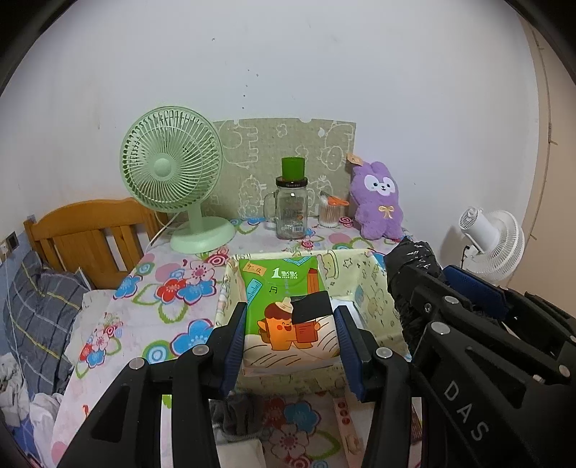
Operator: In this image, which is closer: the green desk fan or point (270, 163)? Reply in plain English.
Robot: Pretty sure it's the green desk fan.
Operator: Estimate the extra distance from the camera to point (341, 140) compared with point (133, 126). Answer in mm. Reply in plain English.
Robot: About 258 millimeters.
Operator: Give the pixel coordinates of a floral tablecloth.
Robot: (151, 299)
